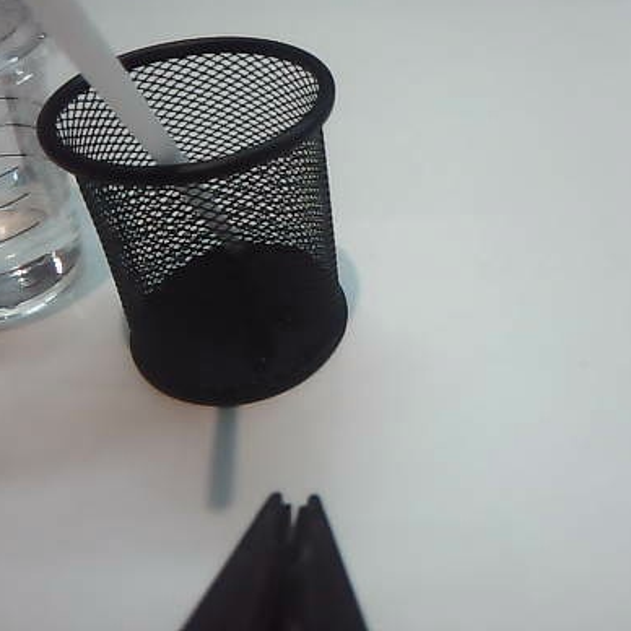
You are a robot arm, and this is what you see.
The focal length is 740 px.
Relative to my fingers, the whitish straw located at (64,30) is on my left.
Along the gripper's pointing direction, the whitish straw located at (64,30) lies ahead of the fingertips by 0.074 metres.
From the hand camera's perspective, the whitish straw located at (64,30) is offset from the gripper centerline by 0.043 metres up.
